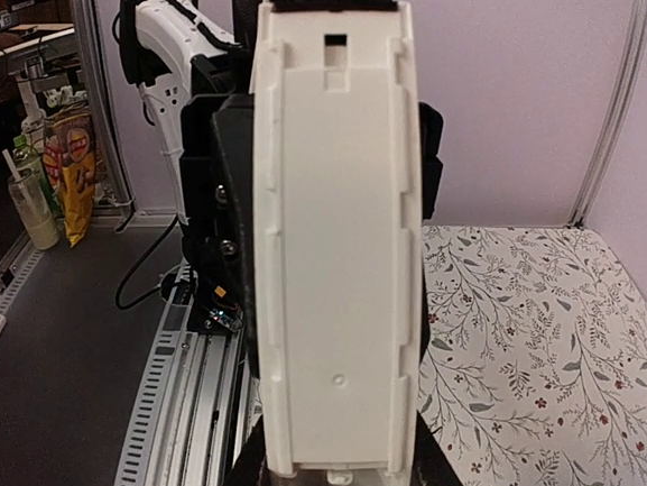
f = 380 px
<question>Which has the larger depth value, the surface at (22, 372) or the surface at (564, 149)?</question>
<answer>the surface at (564, 149)</answer>
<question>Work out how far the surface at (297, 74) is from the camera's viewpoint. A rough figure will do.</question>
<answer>approx. 0.07 metres</answer>
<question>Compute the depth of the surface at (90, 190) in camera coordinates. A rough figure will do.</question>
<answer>approx. 0.68 metres</answer>
